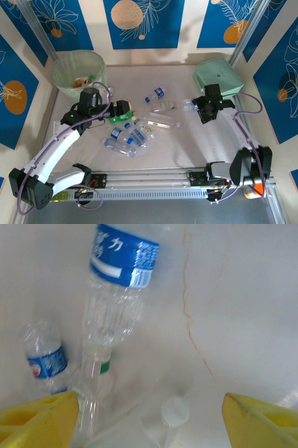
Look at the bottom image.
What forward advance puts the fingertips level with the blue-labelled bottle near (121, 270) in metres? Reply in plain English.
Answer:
In the pointing direction, the distance still to close between the jaws and the blue-labelled bottle near (121, 270) is 0.102 meters.
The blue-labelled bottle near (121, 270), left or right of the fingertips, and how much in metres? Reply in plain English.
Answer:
For the fingers to line up with the blue-labelled bottle near (121, 270), the hand should shift 0.026 meters to the left.
